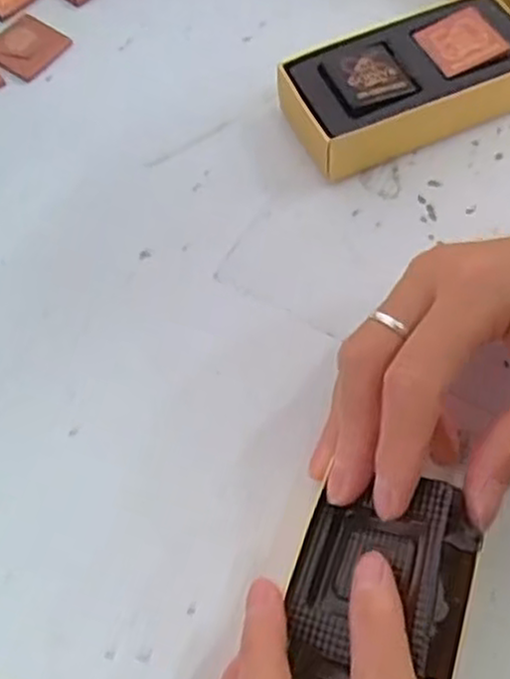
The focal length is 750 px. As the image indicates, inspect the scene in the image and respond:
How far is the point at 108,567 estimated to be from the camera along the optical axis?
0.28 metres

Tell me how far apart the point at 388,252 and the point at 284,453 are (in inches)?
3.99

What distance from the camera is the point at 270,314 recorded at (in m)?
0.32

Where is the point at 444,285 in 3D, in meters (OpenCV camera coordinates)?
(0.062, -0.018, 0.241)

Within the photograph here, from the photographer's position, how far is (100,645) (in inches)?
10.73

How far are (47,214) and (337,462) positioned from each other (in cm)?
18.6

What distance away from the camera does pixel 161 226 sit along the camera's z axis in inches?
13.47

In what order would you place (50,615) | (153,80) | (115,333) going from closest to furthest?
1. (50,615)
2. (115,333)
3. (153,80)

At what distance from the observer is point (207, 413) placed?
0.31m

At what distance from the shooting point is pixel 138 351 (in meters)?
0.32

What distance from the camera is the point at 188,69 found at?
383 mm

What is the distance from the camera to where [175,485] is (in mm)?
297

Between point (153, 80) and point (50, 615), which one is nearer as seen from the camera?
point (50, 615)

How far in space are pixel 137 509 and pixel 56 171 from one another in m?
0.17

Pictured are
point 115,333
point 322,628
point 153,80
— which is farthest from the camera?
point 153,80

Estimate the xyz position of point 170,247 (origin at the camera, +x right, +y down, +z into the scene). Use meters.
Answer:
(-0.038, -0.042, 0.338)

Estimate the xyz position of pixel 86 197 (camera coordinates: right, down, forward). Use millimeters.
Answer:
(-80, -68, 352)

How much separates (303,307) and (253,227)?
4.6 cm

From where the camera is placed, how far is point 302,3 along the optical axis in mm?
396

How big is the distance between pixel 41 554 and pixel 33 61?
250 mm

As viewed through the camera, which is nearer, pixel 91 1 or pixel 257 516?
pixel 257 516

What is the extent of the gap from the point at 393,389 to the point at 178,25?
0.860 ft

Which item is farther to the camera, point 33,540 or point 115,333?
point 115,333
